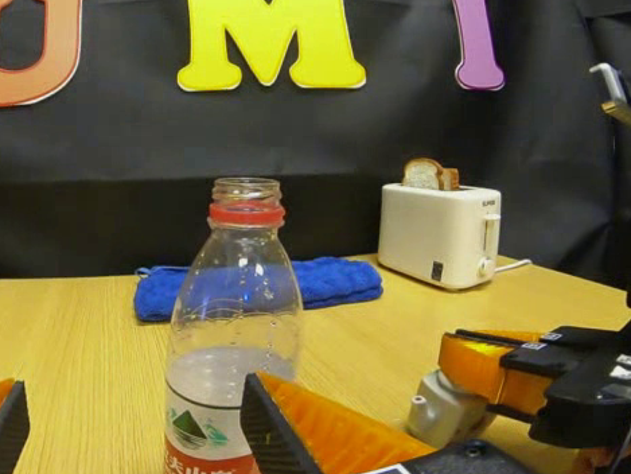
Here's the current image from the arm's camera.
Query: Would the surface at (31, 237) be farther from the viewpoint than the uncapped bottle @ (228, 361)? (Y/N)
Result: Y.
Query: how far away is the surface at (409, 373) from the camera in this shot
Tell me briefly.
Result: The range from the camera to the surface at (409, 373) is 39.2 centimeters.
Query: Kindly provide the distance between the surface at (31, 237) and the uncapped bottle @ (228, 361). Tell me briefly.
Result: A string stretched from the surface at (31, 237) to the uncapped bottle @ (228, 361) would measure 56.8 centimeters.
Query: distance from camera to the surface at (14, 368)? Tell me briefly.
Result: Measured from the camera, the surface at (14, 368) is 30.8 centimeters away.
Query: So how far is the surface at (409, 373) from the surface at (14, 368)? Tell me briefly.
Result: Going straight from the surface at (409, 373) to the surface at (14, 368) covers 37.6 centimeters.
